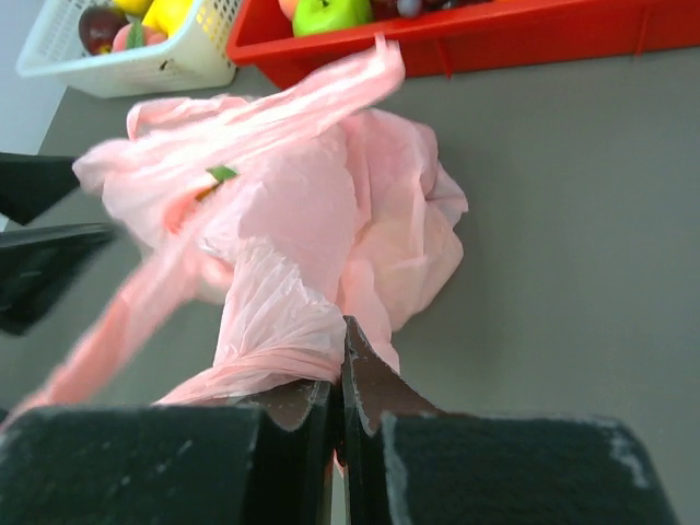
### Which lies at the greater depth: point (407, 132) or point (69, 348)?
point (69, 348)

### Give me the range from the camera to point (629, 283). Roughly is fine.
28 cm

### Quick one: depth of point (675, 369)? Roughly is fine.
26 cm

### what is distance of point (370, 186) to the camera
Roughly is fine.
26 cm

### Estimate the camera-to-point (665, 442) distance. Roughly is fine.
25 cm

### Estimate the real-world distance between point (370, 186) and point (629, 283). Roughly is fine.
19 cm

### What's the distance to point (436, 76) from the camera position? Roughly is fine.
40 cm

